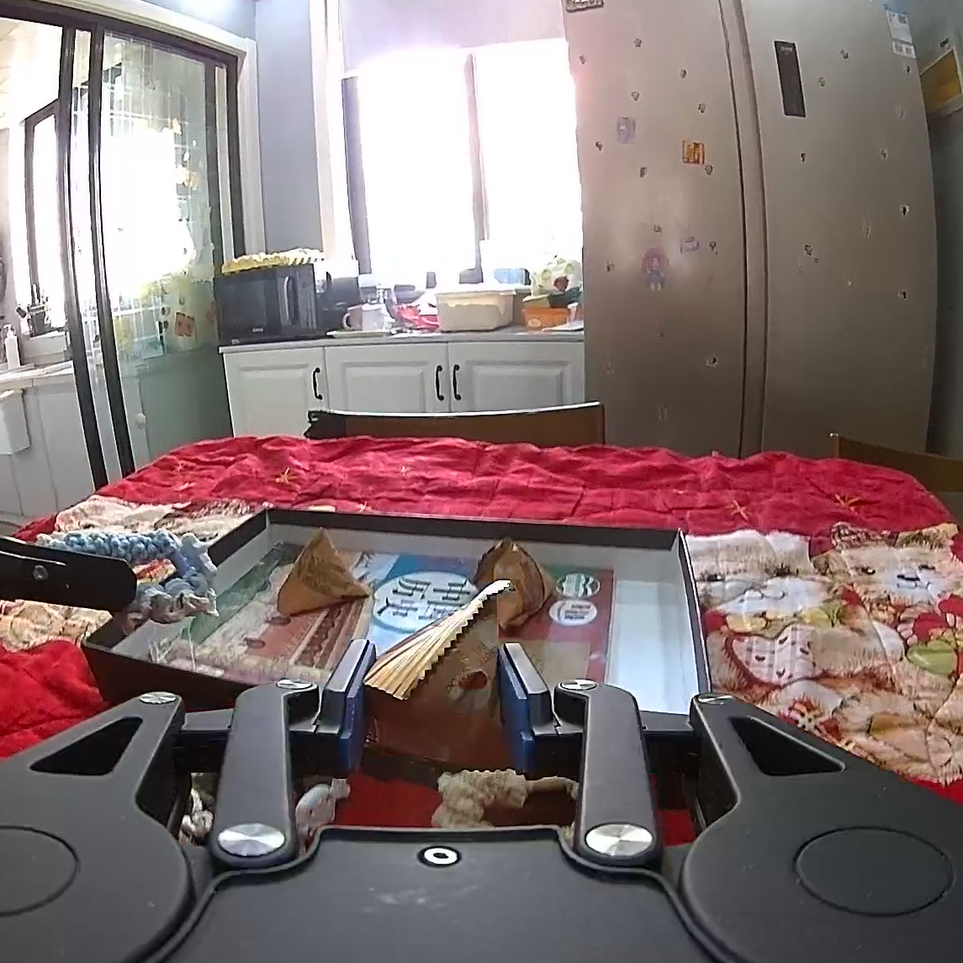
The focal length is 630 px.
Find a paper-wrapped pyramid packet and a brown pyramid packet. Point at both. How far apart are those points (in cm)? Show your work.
Paper-wrapped pyramid packet: pixel (317, 580), depth ≈ 39.3 cm
Brown pyramid packet: pixel (505, 562), depth ≈ 36.8 cm
Difference in the image plane ≈ 11.7 cm
Depth difference = 39.3 − 36.8 = 2.5 cm
Distance = √(difference in the image plane² + depth difference²) = √(11.7² + 2.5²) = 12.0 cm
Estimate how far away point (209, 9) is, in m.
1.806
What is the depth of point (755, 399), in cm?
133.8
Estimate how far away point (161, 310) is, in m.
2.097
